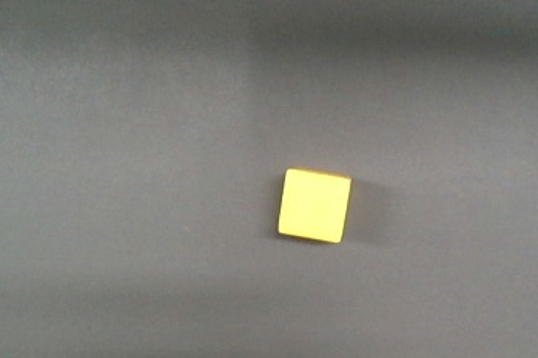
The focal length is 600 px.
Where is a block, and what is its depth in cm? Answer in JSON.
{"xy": [315, 195], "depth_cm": 46.1}
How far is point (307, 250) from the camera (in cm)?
51.8
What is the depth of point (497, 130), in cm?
49.8
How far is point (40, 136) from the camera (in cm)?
50.8
